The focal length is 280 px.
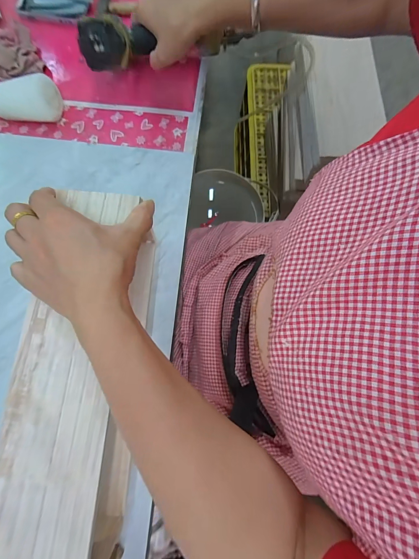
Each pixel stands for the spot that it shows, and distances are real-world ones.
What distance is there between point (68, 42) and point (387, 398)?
2.300ft

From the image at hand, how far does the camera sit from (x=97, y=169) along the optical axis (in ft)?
1.375

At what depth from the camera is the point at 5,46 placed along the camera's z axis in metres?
0.445

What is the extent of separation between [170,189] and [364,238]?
31.3cm

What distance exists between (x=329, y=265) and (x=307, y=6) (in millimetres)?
307

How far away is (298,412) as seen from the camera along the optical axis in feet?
0.556

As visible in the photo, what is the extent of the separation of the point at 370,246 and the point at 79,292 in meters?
0.191

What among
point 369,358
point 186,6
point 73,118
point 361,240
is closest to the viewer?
point 369,358

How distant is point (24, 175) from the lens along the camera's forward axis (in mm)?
407

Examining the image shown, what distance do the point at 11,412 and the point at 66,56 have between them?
0.585 metres

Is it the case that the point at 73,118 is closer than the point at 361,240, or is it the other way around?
the point at 361,240

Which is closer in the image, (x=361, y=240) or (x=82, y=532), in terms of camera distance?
(x=361, y=240)

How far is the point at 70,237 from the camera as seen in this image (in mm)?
215

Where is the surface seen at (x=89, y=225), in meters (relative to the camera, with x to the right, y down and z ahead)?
(-0.101, -0.046, 0.228)

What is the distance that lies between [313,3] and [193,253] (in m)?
0.364

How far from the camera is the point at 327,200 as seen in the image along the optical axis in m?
0.197

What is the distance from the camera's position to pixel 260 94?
0.941m

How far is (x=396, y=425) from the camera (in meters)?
0.125

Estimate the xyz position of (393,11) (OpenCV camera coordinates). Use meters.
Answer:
(0.188, -0.276, 0.274)

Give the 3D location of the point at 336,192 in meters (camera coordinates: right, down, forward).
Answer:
(0.089, -0.062, 0.194)

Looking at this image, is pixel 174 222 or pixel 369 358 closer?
pixel 369 358

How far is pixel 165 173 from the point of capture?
423mm

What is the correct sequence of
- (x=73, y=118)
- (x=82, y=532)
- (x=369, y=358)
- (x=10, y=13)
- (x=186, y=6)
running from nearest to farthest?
(x=369, y=358) < (x=82, y=532) < (x=186, y=6) < (x=73, y=118) < (x=10, y=13)
